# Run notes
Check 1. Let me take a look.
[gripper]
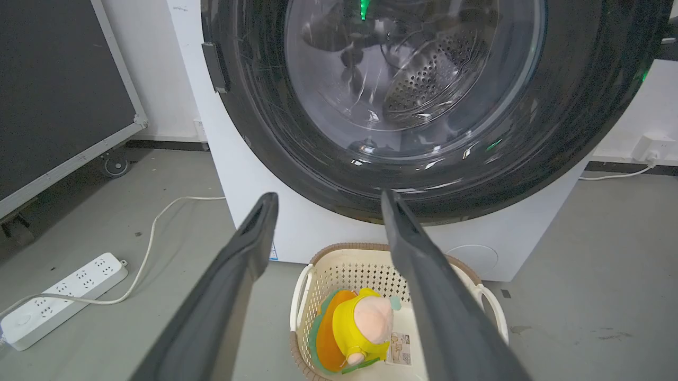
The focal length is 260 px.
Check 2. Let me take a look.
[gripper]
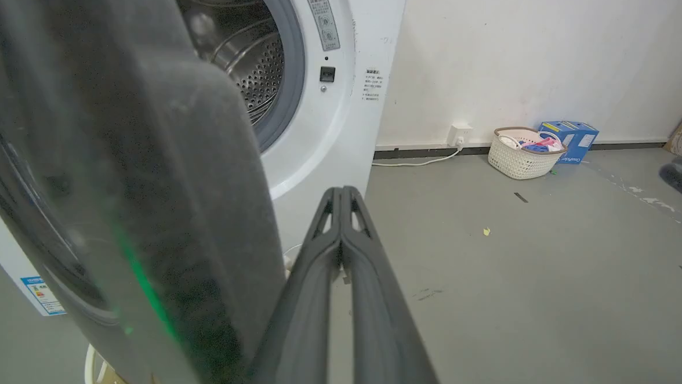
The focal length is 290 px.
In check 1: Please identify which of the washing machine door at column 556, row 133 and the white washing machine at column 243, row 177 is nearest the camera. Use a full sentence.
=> Depth-wise, of the washing machine door at column 556, row 133 and the white washing machine at column 243, row 177, the nearer is the washing machine door.
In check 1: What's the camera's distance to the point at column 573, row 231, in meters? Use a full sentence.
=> From the lens, the point at column 573, row 231 is about 0.699 m away.
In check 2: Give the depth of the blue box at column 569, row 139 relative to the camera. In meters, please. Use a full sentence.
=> Looking through the camera, the blue box at column 569, row 139 is about 1.253 m away.
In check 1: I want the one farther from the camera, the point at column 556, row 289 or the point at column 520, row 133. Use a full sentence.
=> Between the point at column 556, row 289 and the point at column 520, row 133, the more distant from the lens is the point at column 556, row 289.
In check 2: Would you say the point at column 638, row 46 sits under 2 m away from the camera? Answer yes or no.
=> yes
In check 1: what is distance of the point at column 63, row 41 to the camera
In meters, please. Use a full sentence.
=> From the lens, the point at column 63, row 41 is about 0.723 m away.
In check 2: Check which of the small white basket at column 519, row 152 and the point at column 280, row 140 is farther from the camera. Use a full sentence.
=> In terms of distance to the camera, between the small white basket at column 519, row 152 and the point at column 280, row 140 the larger belongs to the small white basket at column 519, row 152.
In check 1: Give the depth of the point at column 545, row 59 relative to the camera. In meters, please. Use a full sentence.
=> Relative to the camera, the point at column 545, row 59 sits at a depth of 0.291 m.
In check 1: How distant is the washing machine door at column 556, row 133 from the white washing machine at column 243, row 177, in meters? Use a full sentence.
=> Taking depth into account, the white washing machine at column 243, row 177 and the washing machine door at column 556, row 133 are 0.471 m apart.
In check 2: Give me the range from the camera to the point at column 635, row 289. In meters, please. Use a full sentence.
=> The point at column 635, row 289 sits 0.759 m from the camera.
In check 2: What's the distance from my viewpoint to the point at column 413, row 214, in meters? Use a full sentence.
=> The depth of the point at column 413, row 214 is 0.937 m.
